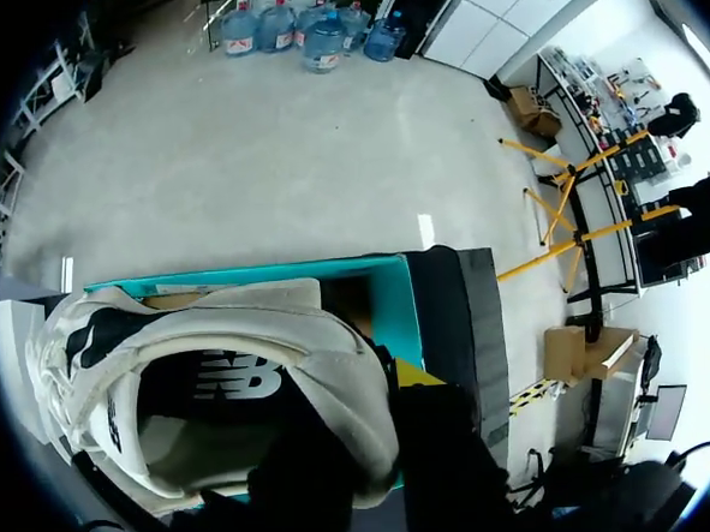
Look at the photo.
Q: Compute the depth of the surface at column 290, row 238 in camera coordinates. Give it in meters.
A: 1.16 metres
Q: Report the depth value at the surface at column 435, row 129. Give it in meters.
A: 1.53 metres
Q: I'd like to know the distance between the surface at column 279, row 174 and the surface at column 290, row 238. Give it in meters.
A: 0.35 metres
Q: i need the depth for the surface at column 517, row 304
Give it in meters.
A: 1.44 metres
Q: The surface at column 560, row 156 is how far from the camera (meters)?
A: 1.50 metres
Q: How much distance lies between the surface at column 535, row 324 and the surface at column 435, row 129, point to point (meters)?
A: 1.60 metres
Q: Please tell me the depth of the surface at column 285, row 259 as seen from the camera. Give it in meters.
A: 1.13 metres
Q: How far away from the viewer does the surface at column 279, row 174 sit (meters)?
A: 1.20 metres
